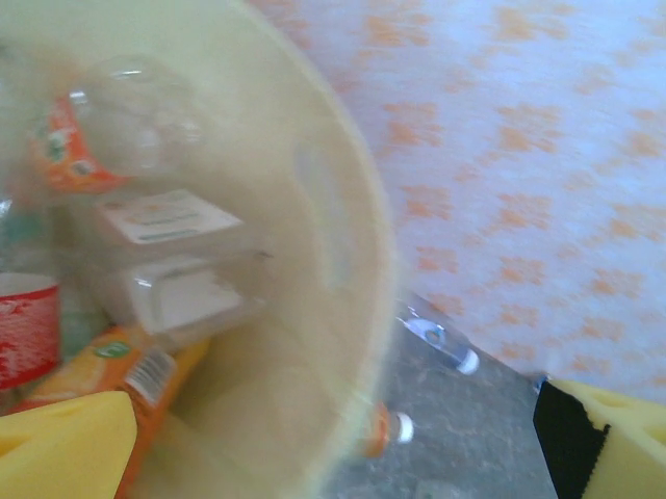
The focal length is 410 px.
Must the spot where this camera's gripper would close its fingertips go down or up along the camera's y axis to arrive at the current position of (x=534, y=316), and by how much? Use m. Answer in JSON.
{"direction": "down", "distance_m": 0.050}

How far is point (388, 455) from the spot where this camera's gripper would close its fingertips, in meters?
0.434

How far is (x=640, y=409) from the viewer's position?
0.239 feet

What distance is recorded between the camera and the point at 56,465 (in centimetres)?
7.2

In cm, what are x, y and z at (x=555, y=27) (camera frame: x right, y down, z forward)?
(15.4, -15.1, 27.4)

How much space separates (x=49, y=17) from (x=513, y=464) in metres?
0.675

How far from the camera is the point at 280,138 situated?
250 millimetres

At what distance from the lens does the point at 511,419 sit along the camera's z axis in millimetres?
586

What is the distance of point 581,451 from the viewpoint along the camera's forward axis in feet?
0.250

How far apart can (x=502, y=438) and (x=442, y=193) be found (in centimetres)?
37.4

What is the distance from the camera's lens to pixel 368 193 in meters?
0.188

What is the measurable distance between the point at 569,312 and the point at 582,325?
32 millimetres

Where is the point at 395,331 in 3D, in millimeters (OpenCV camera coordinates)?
(91, 108, 548)

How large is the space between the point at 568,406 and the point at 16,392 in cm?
22.6

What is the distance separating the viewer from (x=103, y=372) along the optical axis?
0.629 feet

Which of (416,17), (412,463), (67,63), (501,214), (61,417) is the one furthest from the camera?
(412,463)

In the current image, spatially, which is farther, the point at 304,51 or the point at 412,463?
the point at 412,463

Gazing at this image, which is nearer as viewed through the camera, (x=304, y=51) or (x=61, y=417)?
(x=61, y=417)

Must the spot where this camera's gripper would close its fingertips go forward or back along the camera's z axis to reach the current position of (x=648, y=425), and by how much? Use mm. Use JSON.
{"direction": "back", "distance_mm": 26}

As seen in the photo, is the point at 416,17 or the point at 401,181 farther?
the point at 401,181

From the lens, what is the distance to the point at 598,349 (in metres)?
0.535

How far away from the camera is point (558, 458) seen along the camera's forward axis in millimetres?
84

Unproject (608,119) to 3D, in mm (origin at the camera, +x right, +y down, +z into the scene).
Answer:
(214, -100, 309)

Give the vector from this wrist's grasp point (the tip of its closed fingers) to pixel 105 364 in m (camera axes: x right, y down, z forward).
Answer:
(-0.108, 0.020, 0.102)

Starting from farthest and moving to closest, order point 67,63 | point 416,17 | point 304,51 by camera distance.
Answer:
point 304,51
point 416,17
point 67,63

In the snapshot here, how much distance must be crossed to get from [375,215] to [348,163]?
37 millimetres

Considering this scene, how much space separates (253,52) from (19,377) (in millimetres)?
214
